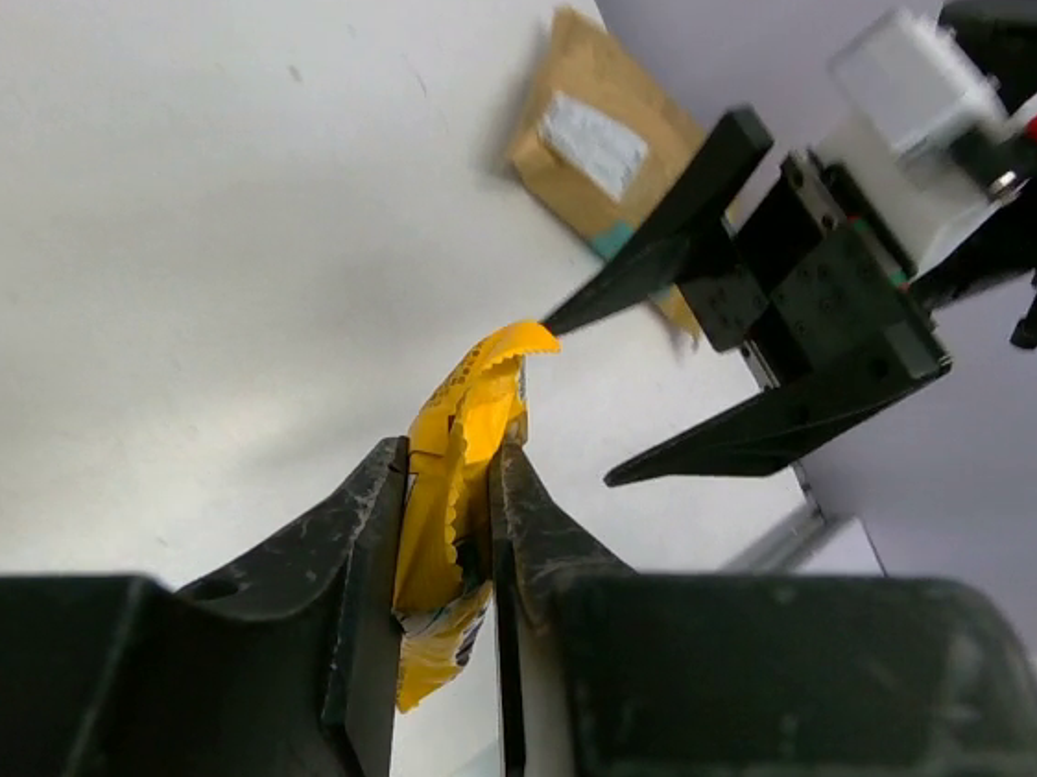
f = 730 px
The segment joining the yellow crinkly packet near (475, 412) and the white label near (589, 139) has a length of 51.0 cm.
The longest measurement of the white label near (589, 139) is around 8.9 cm.
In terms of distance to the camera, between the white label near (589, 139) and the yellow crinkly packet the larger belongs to the white label.
